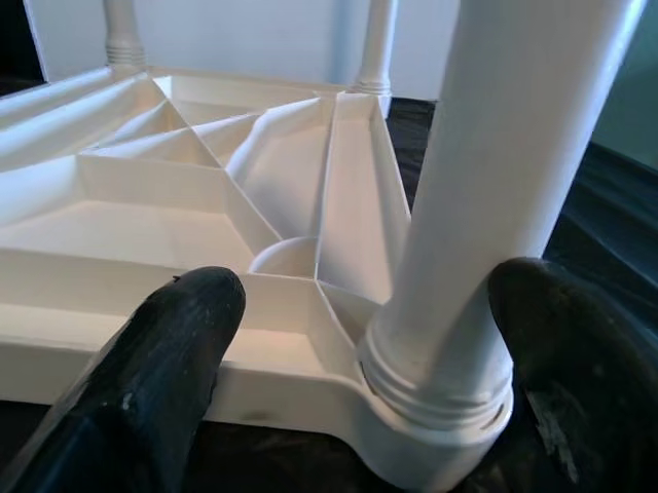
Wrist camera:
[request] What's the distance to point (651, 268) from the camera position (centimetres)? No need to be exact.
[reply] 29 centimetres
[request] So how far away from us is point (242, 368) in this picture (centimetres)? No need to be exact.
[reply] 12 centimetres
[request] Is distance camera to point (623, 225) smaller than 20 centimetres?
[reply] No
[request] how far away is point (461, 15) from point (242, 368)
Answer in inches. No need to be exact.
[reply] 4 inches
